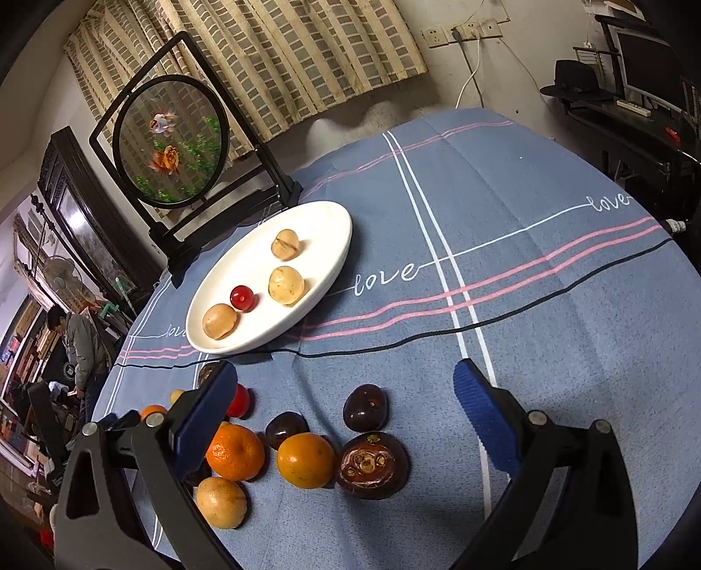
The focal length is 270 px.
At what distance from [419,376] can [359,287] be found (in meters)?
0.11

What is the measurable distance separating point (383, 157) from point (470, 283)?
0.33 m

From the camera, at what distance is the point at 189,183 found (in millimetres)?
469

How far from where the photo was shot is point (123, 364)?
0.40m

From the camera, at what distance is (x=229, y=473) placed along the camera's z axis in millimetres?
146

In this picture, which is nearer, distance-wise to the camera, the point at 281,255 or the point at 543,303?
the point at 543,303

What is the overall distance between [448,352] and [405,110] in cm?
105.4

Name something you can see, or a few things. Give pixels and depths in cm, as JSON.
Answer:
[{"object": "tan fruit", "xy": [221, 502], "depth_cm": 13.0}, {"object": "framed round goldfish screen", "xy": [171, 140], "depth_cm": 40.0}, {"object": "mandarin", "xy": [237, 452], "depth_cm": 15.4}, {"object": "white oval plate", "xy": [324, 219], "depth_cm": 34.6}, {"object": "dark brown mangosteen-like fruit", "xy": [373, 465], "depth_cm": 12.5}]

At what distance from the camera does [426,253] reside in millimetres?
237

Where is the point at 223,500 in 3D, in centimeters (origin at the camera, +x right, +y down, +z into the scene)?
(-8.8, 15.3, 13.1)

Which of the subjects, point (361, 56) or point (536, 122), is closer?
point (361, 56)

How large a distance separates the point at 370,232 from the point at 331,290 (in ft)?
0.27

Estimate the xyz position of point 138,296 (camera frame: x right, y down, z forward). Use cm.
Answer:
(-138.3, 6.5, 138.8)

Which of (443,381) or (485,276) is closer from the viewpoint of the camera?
(443,381)

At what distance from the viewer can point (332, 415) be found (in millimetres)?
179

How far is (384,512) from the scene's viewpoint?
0.12 meters

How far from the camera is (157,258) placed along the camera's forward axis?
1.46 metres

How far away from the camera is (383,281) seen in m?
0.24
